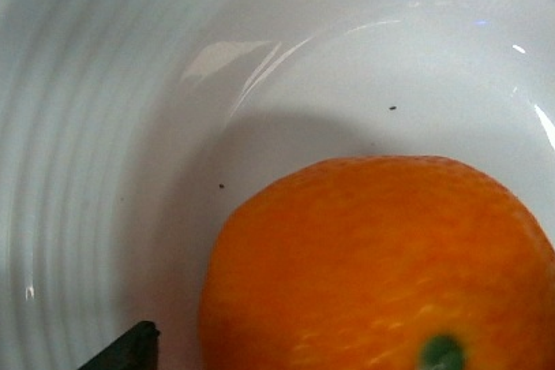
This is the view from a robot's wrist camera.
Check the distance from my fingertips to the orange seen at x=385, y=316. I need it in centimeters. 2.1 centimeters, roughly.
